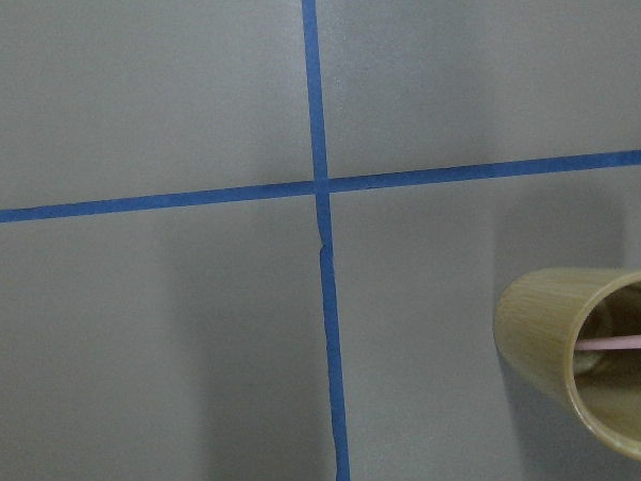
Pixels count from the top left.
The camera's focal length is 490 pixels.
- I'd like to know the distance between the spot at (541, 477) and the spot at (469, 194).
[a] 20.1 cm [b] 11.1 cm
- [a] 20.1 cm
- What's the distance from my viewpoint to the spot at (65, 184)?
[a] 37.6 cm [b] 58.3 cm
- [a] 37.6 cm
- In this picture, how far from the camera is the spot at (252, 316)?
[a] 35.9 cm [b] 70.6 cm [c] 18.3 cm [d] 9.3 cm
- [a] 35.9 cm
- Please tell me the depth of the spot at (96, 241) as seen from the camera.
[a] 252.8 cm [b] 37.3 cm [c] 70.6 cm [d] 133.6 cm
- [b] 37.3 cm
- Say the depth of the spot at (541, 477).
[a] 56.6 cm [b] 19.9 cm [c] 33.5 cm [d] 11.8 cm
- [c] 33.5 cm
